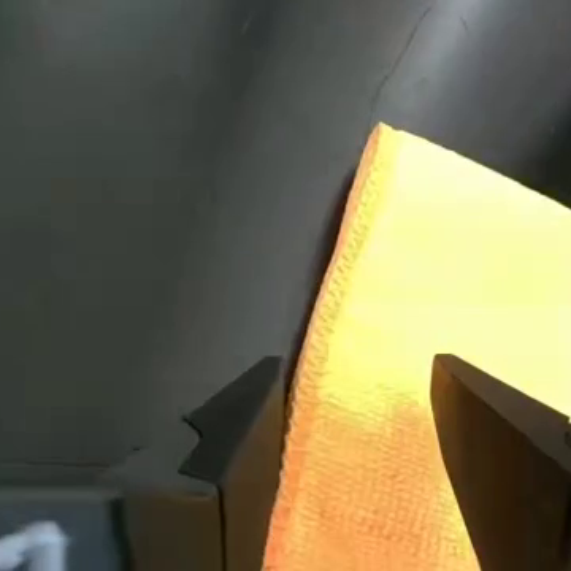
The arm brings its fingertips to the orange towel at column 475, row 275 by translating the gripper 0.037 metres right, 0.008 metres up and 0.042 metres forward.
